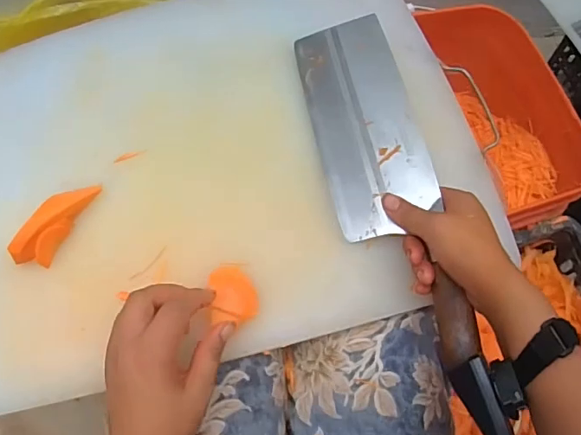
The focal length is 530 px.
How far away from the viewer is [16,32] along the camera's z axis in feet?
2.101

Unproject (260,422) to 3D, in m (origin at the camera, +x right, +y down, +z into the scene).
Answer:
(-0.021, 0.167, 0.413)

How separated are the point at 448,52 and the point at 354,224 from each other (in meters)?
0.438

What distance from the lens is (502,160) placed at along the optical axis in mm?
746

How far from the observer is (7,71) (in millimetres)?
465

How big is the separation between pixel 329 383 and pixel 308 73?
0.276 metres

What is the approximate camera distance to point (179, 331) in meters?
0.336

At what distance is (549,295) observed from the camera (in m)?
0.664

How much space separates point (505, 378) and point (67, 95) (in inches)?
17.24

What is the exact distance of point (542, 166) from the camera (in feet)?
2.397

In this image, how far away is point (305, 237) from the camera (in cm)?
44.6

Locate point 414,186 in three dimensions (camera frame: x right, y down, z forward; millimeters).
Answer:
(103, -28, 434)

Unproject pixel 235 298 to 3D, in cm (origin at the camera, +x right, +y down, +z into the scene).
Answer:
(-4.2, 6.3, 40.6)

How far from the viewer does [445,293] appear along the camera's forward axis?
0.402 meters

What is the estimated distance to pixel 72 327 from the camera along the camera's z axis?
0.398 meters

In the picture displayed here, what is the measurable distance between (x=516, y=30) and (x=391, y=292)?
47.8 cm
